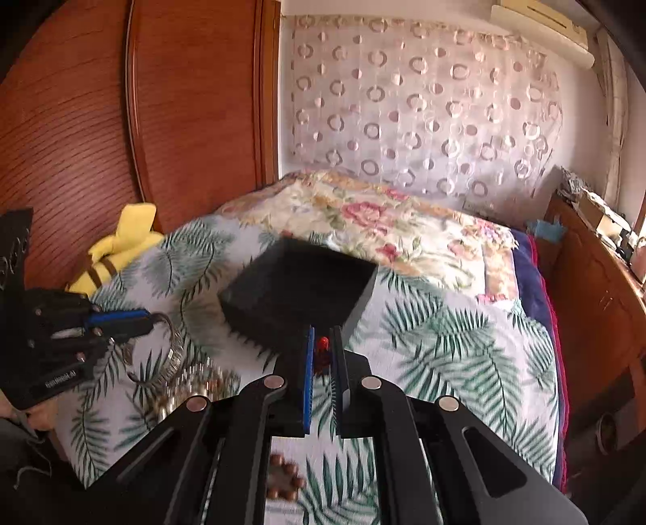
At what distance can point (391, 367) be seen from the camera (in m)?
0.23

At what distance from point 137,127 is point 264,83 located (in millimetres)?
754

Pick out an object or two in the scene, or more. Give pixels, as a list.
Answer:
- red beaded bracelet [322, 352]
- bangle [174, 355]

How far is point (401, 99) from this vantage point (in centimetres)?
149.1

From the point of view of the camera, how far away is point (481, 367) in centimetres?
22.6

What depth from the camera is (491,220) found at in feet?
5.50

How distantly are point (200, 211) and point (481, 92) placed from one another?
200.6 centimetres

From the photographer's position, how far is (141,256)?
0.37m

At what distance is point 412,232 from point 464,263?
268 millimetres

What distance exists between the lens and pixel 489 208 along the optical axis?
5.388ft

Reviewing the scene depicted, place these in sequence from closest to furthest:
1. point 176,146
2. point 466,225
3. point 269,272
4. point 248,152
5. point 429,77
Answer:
point 269,272
point 176,146
point 466,225
point 248,152
point 429,77

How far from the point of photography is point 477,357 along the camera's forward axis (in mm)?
237

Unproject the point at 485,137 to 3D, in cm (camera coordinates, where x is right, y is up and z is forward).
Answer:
(122.6, 101.1, 135.8)

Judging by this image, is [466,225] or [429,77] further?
[429,77]

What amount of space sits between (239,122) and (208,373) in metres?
1.21

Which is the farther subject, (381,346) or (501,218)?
(501,218)

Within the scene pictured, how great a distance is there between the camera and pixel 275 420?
0.208 ft

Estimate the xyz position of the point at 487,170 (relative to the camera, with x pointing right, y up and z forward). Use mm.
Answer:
(1286, 791, 1489)
